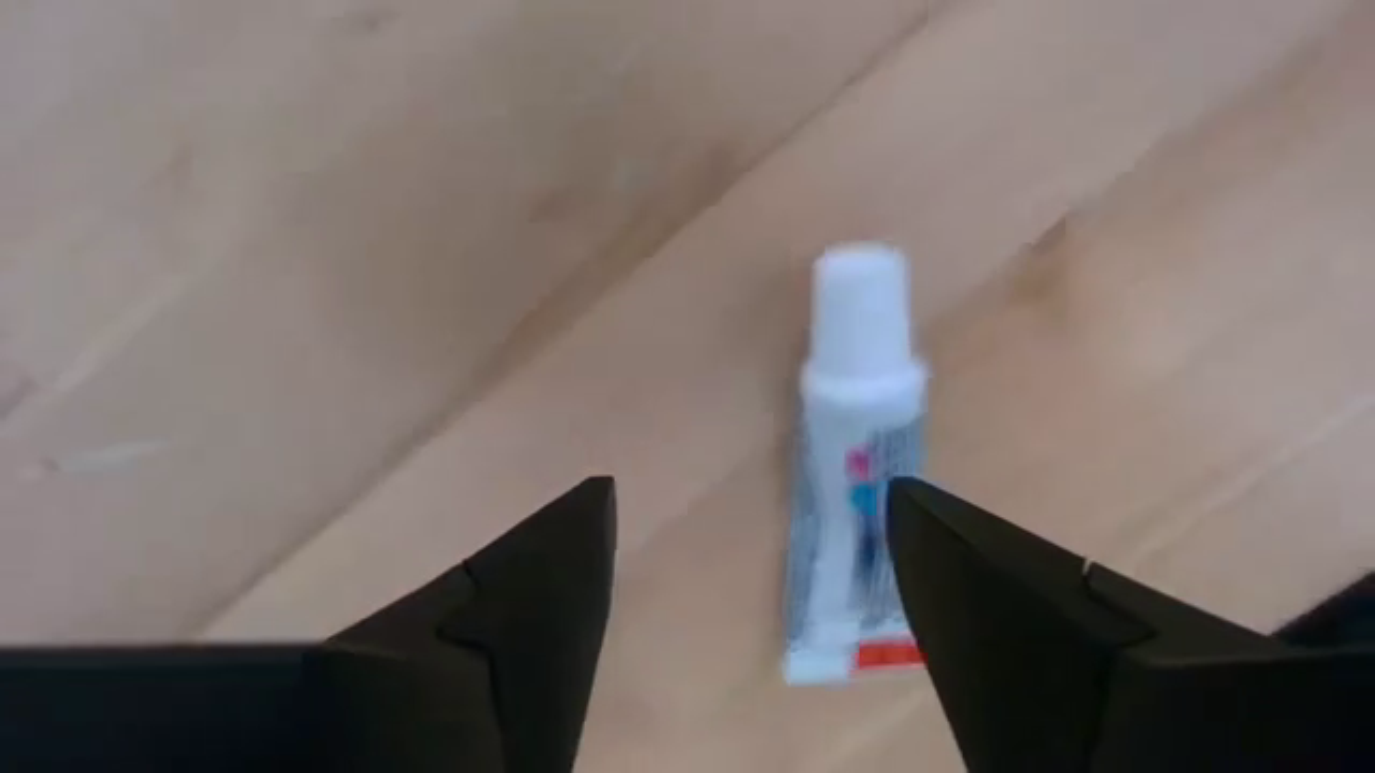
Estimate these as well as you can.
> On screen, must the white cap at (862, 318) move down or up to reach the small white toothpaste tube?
Down
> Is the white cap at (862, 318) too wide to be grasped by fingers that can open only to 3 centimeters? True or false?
False
